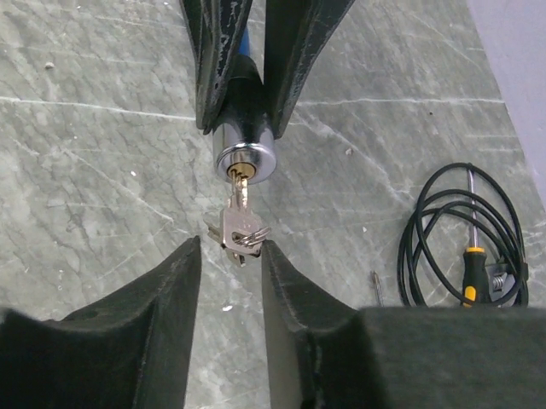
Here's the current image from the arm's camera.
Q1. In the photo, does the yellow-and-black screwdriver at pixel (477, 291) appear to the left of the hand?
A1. no

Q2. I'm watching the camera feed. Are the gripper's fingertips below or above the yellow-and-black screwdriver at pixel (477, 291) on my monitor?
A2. above

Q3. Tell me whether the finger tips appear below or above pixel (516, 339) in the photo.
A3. above

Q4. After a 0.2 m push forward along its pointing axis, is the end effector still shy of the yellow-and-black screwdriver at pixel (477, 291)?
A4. no

